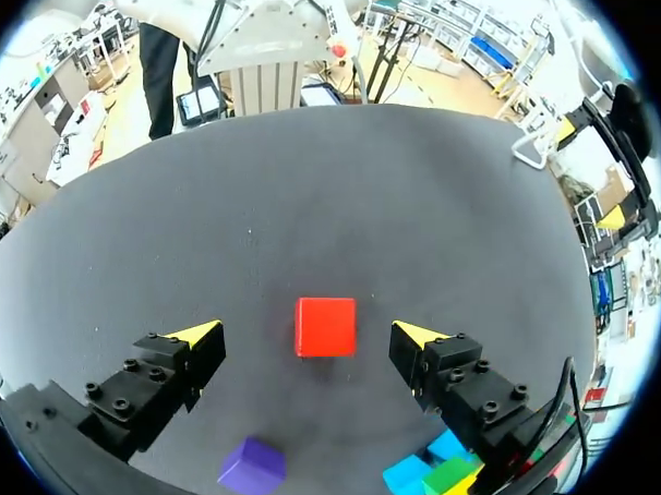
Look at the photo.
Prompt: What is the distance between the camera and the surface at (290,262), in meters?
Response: about 0.146 m

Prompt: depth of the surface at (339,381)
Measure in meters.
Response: about 0.127 m

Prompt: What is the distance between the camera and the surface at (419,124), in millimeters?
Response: about 224 mm

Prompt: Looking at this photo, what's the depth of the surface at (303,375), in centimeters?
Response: about 12.4 cm

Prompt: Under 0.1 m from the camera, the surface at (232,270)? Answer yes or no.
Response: no

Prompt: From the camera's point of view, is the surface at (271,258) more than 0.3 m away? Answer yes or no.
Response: no

